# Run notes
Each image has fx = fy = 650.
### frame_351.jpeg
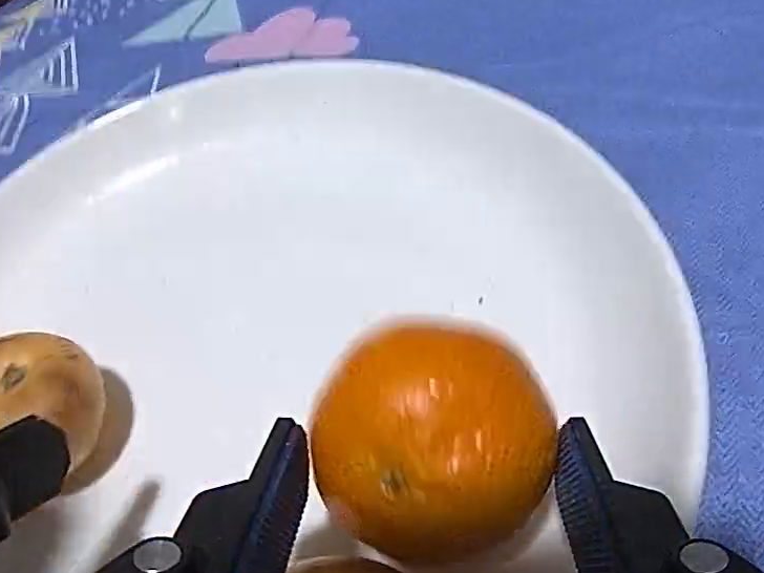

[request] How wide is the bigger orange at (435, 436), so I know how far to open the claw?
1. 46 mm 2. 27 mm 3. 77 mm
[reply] 1
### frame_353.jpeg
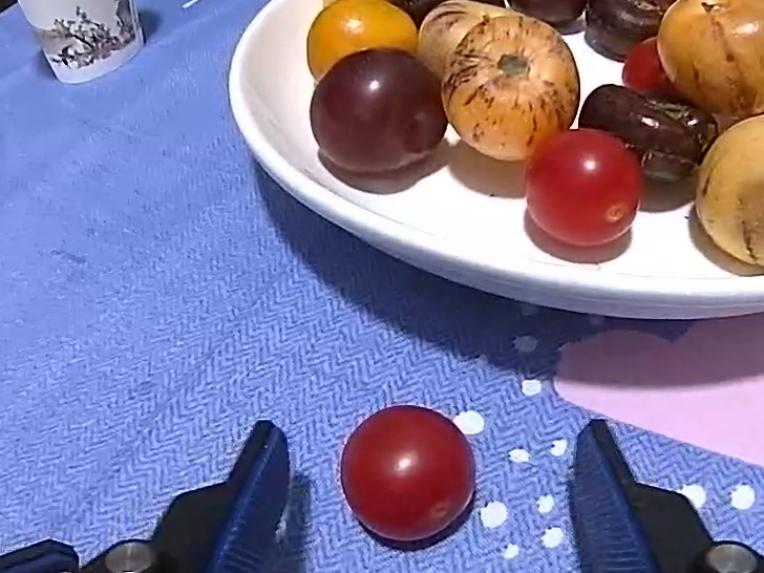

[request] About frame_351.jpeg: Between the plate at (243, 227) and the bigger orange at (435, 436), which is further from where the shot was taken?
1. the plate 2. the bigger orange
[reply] 1
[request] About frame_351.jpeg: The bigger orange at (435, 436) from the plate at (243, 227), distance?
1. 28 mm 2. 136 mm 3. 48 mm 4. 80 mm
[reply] 2
